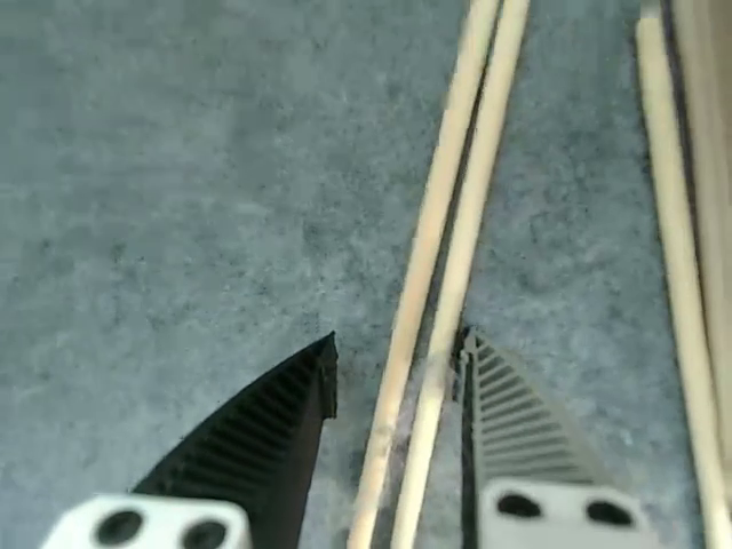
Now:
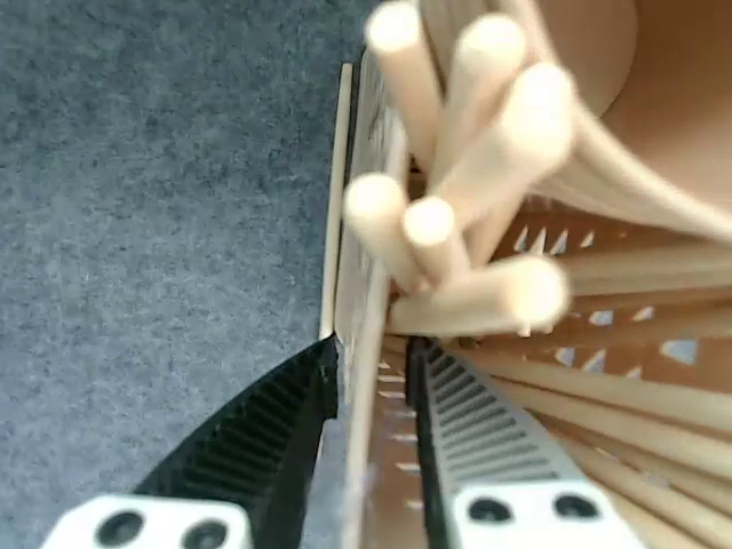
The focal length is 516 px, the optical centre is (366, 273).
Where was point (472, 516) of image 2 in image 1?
on the gripper
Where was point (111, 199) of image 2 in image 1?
hidden
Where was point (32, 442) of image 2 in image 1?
out of view
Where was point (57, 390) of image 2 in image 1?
out of view
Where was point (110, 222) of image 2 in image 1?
hidden
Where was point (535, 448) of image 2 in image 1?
on the gripper
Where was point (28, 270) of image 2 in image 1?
hidden
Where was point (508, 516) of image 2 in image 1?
on the gripper
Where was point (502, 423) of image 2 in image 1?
on the gripper
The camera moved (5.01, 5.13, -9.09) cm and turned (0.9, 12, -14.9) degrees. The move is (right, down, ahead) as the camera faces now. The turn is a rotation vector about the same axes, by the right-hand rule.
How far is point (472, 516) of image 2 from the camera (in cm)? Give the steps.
In image 1: it moves with the camera, so can't triangulate
Depth by eye ≈ 7.7 cm
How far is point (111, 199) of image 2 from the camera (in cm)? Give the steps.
In image 1: hidden, so can't triangulate
Depth by eye ≈ 21.7 cm
